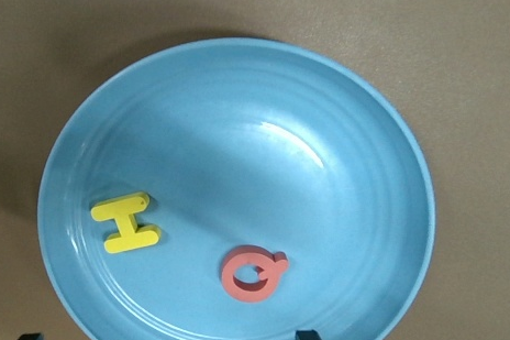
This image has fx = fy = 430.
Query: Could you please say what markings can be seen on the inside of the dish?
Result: Faint concentric rings
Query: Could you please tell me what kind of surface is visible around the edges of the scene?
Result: A plain brown surface
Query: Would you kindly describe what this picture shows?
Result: A yellow letter H and a red letter Q lie in a round, shallow blue dish on a brown surface.
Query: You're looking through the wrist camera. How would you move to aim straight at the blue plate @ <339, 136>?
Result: 8.1 centimeters right and 7.6 centimeters up in the tool frame.
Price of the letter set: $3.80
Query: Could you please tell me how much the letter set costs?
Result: The letter set costs $3.80.
